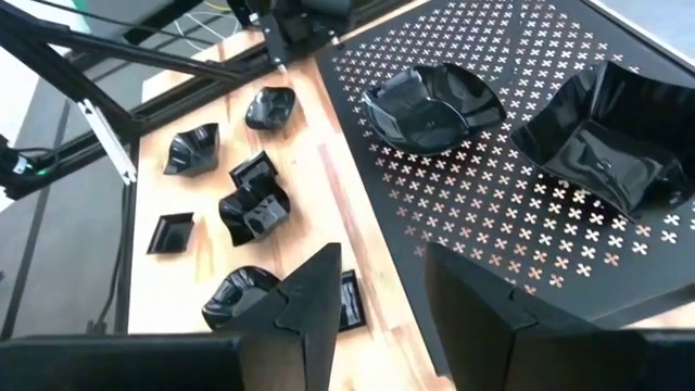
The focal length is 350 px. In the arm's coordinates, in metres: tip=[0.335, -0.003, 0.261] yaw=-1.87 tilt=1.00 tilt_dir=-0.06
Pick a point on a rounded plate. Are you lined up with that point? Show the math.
Rounded plate: pixel (431, 103)
Where the gripper would land if it went straight down: (444, 336)
Offset right in the picture ≈ 0.015 m, after correcting for the viewing angle (in raw pixels, the point is left of the landing spot)
Offset up in the picture ≈ 0.150 m
Picture right, in the arm's axes = (cos(yaw), sin(yaw)) = (cos(-1.87), sin(-1.87)) = (-0.295, -0.956)
Picture up, in the arm's axes = (-sin(yaw), cos(yaw)) = (0.956, -0.295)
Move = offset right × picture right + offset up × picture up = 0.015 × (-0.295, -0.956) + 0.150 × (0.956, -0.295) = (0.139, -0.059) m
New position = tip + move = (0.335, -0.003) + (0.139, -0.059) = (0.474, -0.062) m
Length of the move = √(0.139² + (-0.059)²) = 0.151 m
Lined up (within 0.02 m)? 0.151 ≥ 0.02, so no
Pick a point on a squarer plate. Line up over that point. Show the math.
Squarer plate: pixel (601, 146)
Where the gripper would land if it went straight down: (444, 336)
Offset right in the picture ≈ 0.115 m
Offset up in the picture ≈ 0.107 m
Picture right, in the arm's axes = (cos(yaw), sin(yaw)) = (cos(-1.87), sin(-1.87)) = (-0.295, -0.956)
Picture up, in the arm's axes = (-sin(yaw), cos(yaw)) = (0.956, -0.295)
Move = offset right × picture right + offset up × picture up = 0.115 × (-0.295, -0.956) + 0.107 × (0.956, -0.295) = (0.068, -0.142) m
New position = tip + move = (0.335, -0.003) + (0.068, -0.142) = (0.403, -0.145) m
Length of the move = √(0.068² + (-0.142)²) = 0.157 m
Lined up before the move (within 0.02 m)? 0.157 ≥ 0.02, so no
